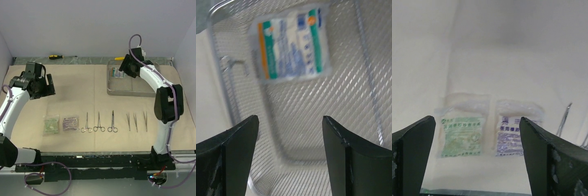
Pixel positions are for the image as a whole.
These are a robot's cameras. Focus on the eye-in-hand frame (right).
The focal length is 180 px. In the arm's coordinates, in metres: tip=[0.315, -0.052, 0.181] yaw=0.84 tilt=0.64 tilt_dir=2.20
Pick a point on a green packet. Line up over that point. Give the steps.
Green packet: at (461, 132)
Going straight down, the gripper lands at: (466, 84)
Gap right in the image ≈ -0.010 m
Gap up in the image ≈ -0.084 m
Image right, in the arm's axes = (cos(yaw), sin(yaw)) = (cos(0.84), sin(0.84)) = (0.667, 0.745)
Image up, in the arm's axes = (-sin(yaw), cos(yaw)) = (-0.745, 0.667)
Move = gap right * image right + gap up * image up = -0.010 * (0.667, 0.745) + (-0.084) * (-0.745, 0.667) = (0.056, -0.063) m
Target = tip + move = (0.315, -0.052) + (0.056, -0.063) = (0.371, -0.115) m
Length of the move = sqrt(0.056^2 + (-0.063)^2) = 0.084 m
Lined up already (within 0.02 m)? 0.084 >= 0.02, so no
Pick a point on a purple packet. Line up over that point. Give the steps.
Purple packet: at (513, 130)
Going straight down, the gripper lands at: (466, 84)
Gap right in the image ≈ 0.084 m
Gap up in the image ≈ -0.083 m
Image right, in the arm's axes = (cos(yaw), sin(yaw)) = (cos(0.84), sin(0.84)) = (0.667, 0.745)
Image up, in the arm's axes = (-sin(yaw), cos(yaw)) = (-0.745, 0.667)
Move = gap right * image right + gap up * image up = 0.084 * (0.667, 0.745) + (-0.083) * (-0.745, 0.667) = (0.118, 0.007) m
Target = tip + move = (0.315, -0.052) + (0.118, 0.007) = (0.433, -0.045) m
Length of the move = sqrt(0.118^2 + 0.007^2) = 0.118 m
Lined up already (within 0.02 m)? 0.118 >= 0.02, so no
